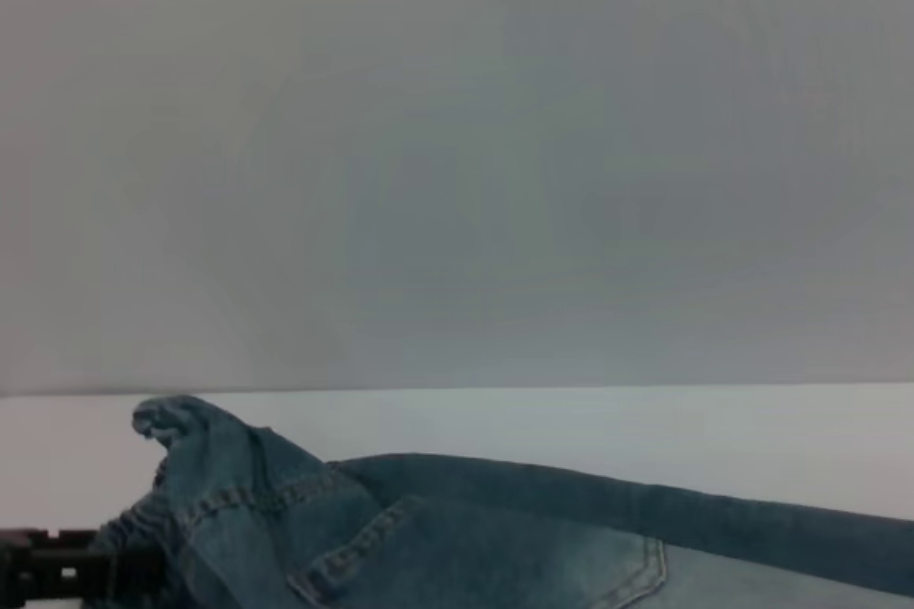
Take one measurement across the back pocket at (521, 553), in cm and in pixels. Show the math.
Actual size ~ 13.8 cm
Endpoints: (329, 553), (663, 553)
Apparent size = 663 - 329 = 334 px
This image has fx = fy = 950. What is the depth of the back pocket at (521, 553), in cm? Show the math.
Distance = focal length * actual size / apparent size = 950 * 13.8 / 334 = 39.3 cm
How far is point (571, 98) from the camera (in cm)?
40.1
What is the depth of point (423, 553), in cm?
39.2
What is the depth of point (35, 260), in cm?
64.3
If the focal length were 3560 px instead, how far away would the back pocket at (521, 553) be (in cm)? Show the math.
Distance = focal length * actual size / apparent size = 3560 * 13.8 / 334 = 147.1 cm
